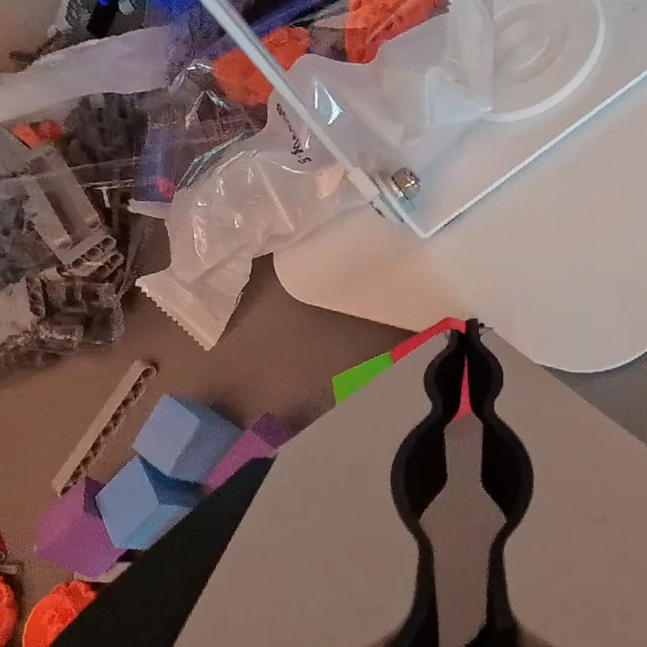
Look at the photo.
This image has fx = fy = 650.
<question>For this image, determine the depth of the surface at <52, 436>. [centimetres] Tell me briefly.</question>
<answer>Measured from the camera, the surface at <52, 436> is 34.4 centimetres away.</answer>
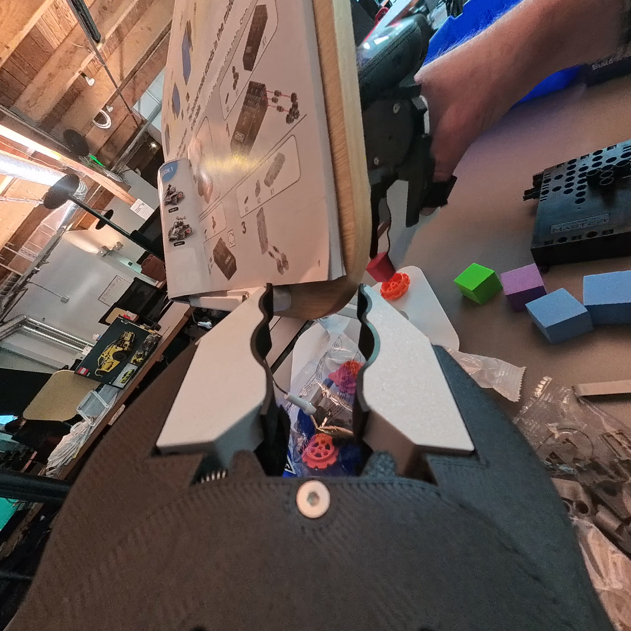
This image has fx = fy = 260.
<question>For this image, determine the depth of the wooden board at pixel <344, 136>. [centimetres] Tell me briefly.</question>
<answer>Measured from the camera, the wooden board at pixel <344, 136> is 9.9 centimetres away.</answer>
